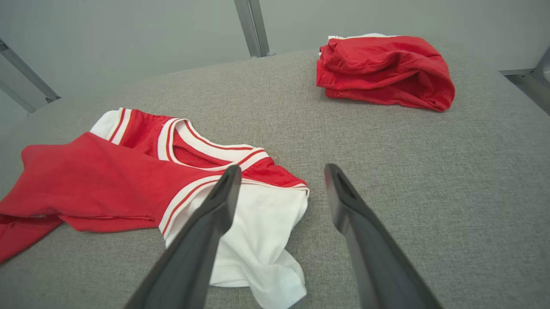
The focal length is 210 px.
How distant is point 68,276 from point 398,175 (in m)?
0.35

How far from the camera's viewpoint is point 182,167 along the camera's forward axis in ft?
0.70

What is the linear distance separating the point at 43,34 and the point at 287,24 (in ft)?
2.89

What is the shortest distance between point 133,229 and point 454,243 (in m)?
0.30

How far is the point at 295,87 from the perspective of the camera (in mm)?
315

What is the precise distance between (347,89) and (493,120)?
6.22 inches

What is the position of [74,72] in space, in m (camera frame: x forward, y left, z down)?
(0.834, 0.817, -0.333)

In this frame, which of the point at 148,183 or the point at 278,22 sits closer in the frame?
the point at 148,183

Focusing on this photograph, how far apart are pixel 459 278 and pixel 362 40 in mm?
299

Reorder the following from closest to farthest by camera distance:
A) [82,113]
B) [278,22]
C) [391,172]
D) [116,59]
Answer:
[391,172] → [82,113] → [278,22] → [116,59]

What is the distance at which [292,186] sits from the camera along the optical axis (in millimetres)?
193

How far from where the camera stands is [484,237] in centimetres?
15.9

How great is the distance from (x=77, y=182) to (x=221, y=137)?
0.553 feet

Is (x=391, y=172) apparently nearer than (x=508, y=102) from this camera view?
Yes

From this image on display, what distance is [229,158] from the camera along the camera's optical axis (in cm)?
23.4

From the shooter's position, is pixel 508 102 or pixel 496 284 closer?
pixel 496 284

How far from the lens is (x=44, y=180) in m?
0.23

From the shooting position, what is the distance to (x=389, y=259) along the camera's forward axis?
2.45 inches

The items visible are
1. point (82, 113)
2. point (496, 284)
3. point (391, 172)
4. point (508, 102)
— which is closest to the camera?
point (496, 284)

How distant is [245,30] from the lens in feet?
2.19

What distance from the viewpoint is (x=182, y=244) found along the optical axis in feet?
0.21

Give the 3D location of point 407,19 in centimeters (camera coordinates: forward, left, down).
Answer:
(60.5, -39.1, -39.5)

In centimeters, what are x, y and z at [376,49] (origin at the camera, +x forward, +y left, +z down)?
(27.4, -13.3, -13.6)
